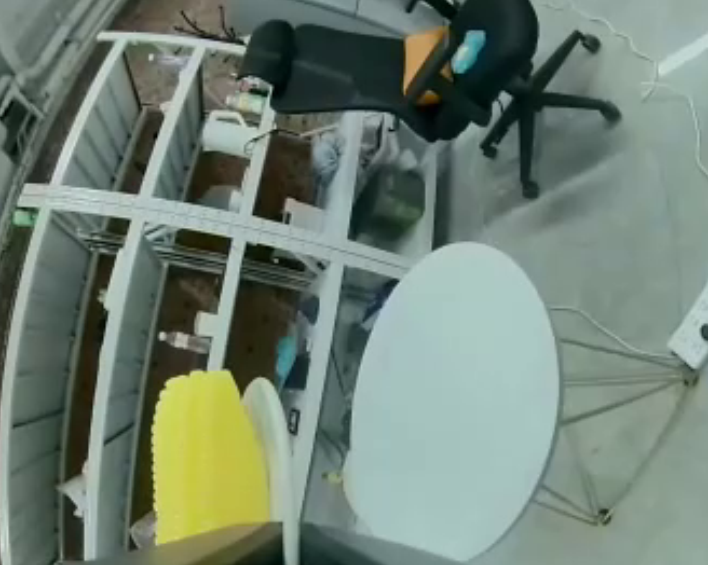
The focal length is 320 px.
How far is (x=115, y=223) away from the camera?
5.227ft

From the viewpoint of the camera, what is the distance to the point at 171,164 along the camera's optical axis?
1.496m

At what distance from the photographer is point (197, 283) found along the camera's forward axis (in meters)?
1.729

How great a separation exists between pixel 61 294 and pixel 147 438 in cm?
90.3

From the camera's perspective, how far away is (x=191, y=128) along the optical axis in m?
1.687

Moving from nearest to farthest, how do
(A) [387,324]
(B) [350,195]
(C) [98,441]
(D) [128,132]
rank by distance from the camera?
(A) [387,324]
(C) [98,441]
(B) [350,195]
(D) [128,132]

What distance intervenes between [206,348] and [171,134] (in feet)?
3.071

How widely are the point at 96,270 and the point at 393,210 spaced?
5.287ft

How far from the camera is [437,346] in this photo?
0.483 meters

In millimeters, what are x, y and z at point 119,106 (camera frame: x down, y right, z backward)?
(-1043, -1202, -1487)

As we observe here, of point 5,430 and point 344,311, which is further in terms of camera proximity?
point 344,311

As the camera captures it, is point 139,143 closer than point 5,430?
No

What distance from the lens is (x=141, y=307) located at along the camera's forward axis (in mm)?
1312

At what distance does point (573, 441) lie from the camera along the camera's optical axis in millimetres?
775

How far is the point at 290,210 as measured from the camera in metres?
1.646

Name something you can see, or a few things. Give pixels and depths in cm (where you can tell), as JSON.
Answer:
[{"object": "plate", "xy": [275, 445]}, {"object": "chair", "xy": [463, 59]}, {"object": "table", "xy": [447, 404], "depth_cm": 41.7}, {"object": "corn", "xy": [201, 453]}]

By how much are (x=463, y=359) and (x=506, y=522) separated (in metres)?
0.206

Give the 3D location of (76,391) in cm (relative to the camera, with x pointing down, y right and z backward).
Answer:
(52.5, -151.0, -132.0)
